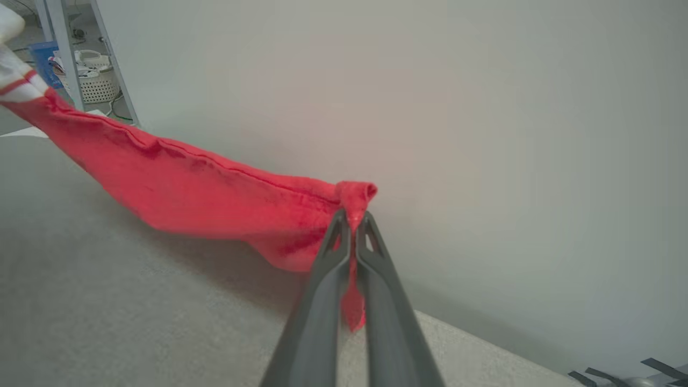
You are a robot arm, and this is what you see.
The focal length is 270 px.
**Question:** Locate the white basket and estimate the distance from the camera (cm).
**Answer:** (96, 80), 114.5 cm

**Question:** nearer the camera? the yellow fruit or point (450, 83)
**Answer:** Yellow fruit not found

